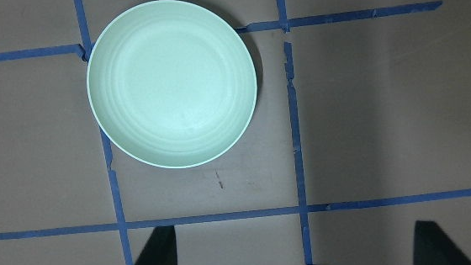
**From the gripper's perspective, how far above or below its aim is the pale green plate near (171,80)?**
up: 39 millimeters

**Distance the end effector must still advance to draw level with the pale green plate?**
321 millimeters

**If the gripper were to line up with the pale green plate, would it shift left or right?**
left

